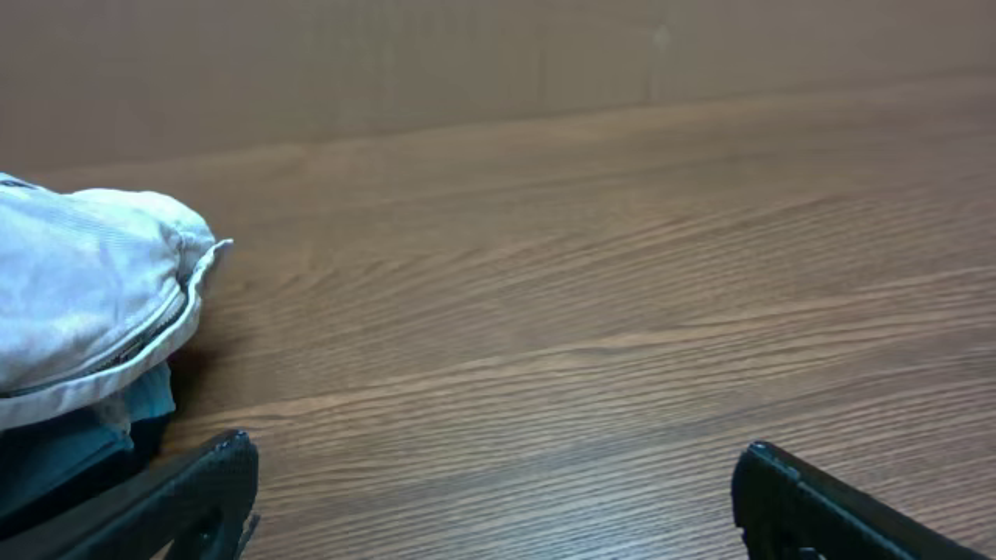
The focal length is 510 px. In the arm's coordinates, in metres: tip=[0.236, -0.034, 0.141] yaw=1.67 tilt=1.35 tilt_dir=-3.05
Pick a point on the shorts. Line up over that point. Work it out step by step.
Shorts: at (84, 296)
Where the gripper would land: below the picture
Error right in the picture ≈ -0.155 m
Error up in the picture ≈ 0.090 m
Picture right, in the arm's axes = (cos(yaw), sin(yaw)) = (cos(1.67), sin(1.67)) = (-0.099, 0.995)
Picture up, in the arm's axes = (-sin(yaw), cos(yaw)) = (-0.995, -0.099)
Move = error right × picture right + error up × picture up = -0.155 × (-0.099, 0.995) + 0.090 × (-0.995, -0.099) = (-0.074, -0.163) m
Goal = tip + move = (0.236, -0.034) + (-0.074, -0.163) = (0.162, -0.197) m
Distance to move = √((-0.074)² + (-0.163)²) = 0.179 m
Lined up before the move (within 0.02 m)? 0.179 ≥ 0.02, so no
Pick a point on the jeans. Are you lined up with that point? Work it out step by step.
Jeans: at (70, 444)
Where the gripper would land: below the picture
Error right in the picture ≈ -0.181 m
Error up in the picture ≈ 0.069 m
Picture right, in the arm's axes = (cos(yaw), sin(yaw)) = (cos(1.67), sin(1.67)) = (-0.099, 0.995)
Picture up, in the arm's axes = (-sin(yaw), cos(yaw)) = (-0.995, -0.099)
Move = error right × picture right + error up × picture up = -0.181 × (-0.099, 0.995) + 0.069 × (-0.995, -0.099) = (-0.051, -0.187) m
Goal = tip + move = (0.236, -0.034) + (-0.051, -0.187) = (0.185, -0.221) m
Distance to move = √((-0.051)² + (-0.187)²) = 0.194 m
Lined up (within 0.02 m)? 0.194 ≥ 0.02, so no
